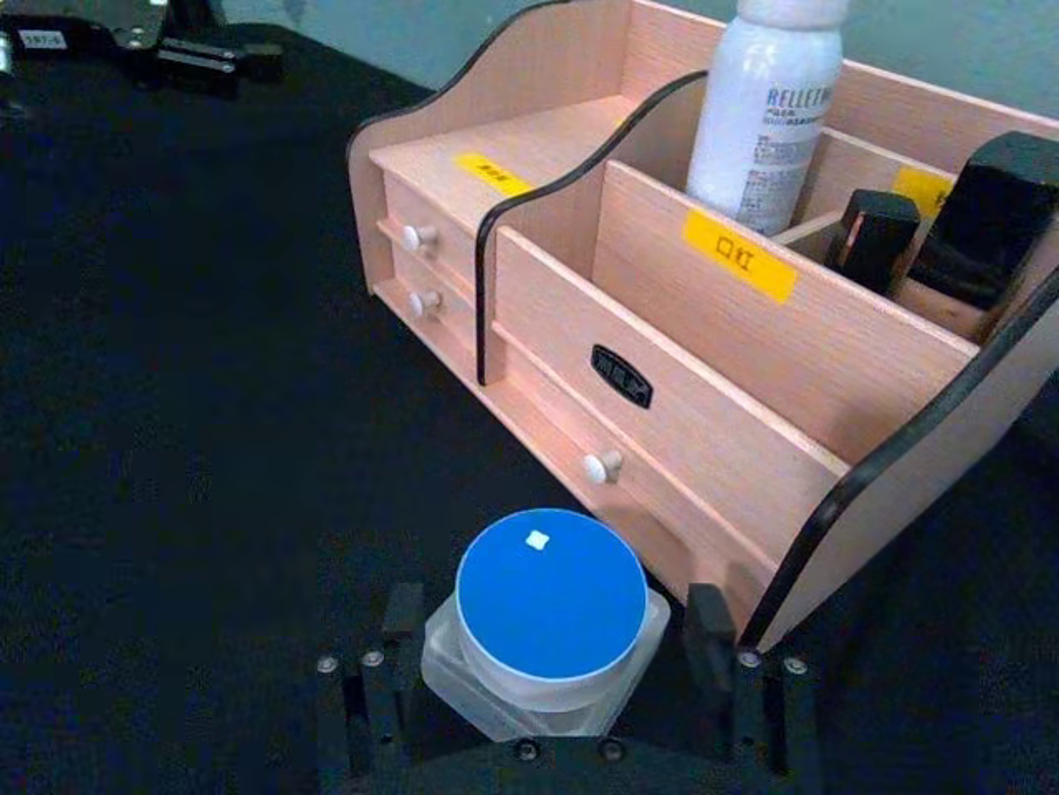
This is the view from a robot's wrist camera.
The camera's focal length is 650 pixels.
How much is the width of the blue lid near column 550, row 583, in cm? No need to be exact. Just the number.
5
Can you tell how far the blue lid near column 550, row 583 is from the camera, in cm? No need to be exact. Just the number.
18
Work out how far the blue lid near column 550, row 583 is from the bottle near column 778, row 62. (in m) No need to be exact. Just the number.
0.18
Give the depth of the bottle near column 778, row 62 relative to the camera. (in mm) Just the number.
214
